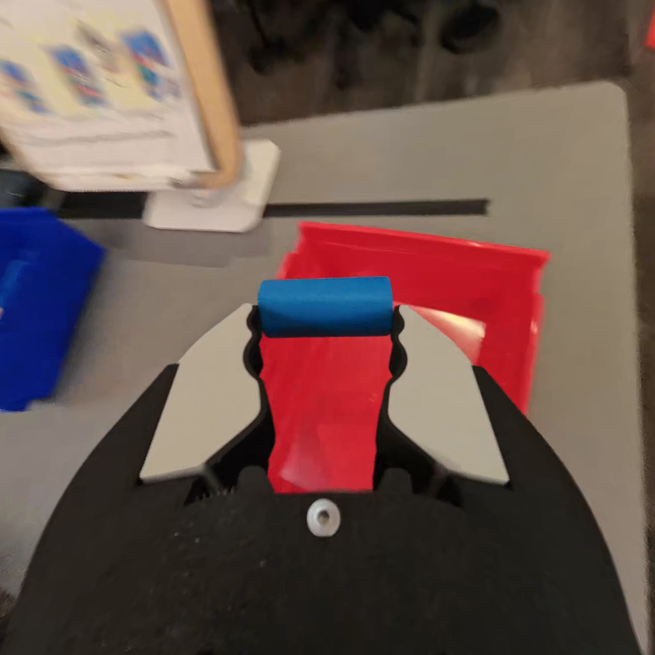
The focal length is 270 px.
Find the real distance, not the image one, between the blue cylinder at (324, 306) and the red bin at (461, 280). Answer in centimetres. 19.9 cm.
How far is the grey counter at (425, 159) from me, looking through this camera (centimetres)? 37.1 cm.
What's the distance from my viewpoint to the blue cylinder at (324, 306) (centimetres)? 12.5 cm.
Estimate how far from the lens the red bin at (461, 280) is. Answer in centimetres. 27.0 cm.
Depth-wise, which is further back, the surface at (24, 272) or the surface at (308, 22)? The surface at (308, 22).
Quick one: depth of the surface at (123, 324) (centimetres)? 43.9 cm.
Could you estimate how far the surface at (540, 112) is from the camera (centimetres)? 34.3 cm.
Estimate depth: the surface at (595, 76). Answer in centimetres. 103.5 cm.
